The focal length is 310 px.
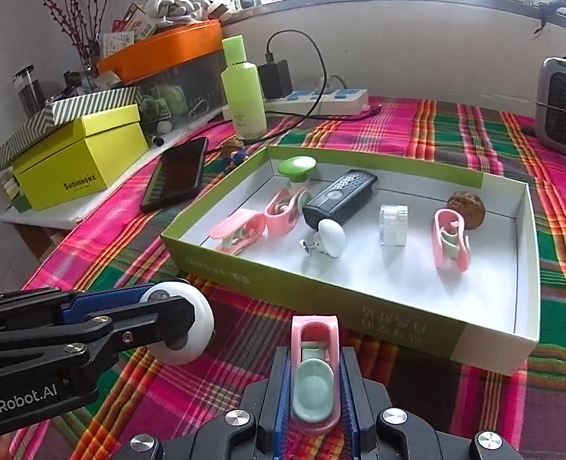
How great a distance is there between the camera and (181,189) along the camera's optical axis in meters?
0.34

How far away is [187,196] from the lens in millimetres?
335

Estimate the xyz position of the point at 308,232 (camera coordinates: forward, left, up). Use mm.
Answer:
(242, -20, -2)

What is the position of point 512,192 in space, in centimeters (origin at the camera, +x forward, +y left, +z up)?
(19.6, -17.7, 3.7)

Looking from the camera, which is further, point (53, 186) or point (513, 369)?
point (53, 186)

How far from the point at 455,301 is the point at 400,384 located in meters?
0.06

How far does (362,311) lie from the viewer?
14.8 centimetres

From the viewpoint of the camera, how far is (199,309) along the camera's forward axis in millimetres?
153

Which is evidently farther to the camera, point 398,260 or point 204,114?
point 204,114

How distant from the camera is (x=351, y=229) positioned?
23.3 cm

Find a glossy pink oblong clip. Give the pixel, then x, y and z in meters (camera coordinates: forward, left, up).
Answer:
[313, 370], at (0.099, -0.010, -0.048)

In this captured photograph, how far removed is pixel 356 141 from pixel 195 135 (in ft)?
1.01

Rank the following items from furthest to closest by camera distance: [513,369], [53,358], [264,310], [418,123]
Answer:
[418,123]
[264,310]
[513,369]
[53,358]

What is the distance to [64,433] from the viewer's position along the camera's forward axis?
141mm

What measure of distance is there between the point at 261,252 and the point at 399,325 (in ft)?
0.41

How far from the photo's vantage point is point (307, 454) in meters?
0.12

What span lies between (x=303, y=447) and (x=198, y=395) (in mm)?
67

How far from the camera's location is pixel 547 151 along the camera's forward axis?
298 mm

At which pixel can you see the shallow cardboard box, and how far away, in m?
(354,311), 0.151 m
